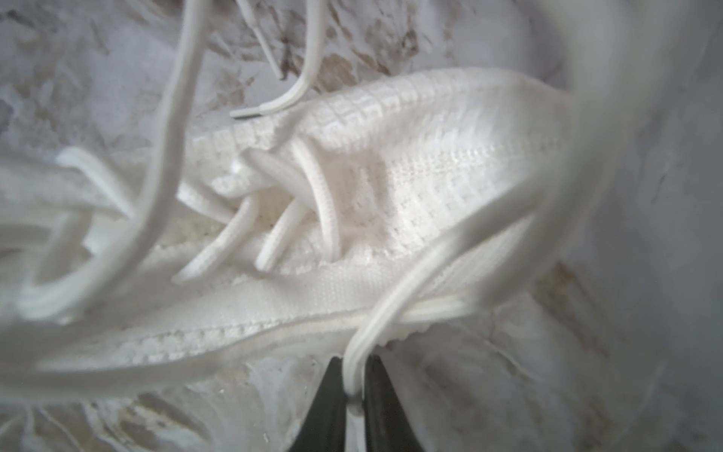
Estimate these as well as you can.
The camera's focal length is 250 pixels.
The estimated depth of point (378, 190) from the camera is eight centimetres.
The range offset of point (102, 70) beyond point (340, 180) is four centimetres.
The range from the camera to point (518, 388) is eleven centimetres.
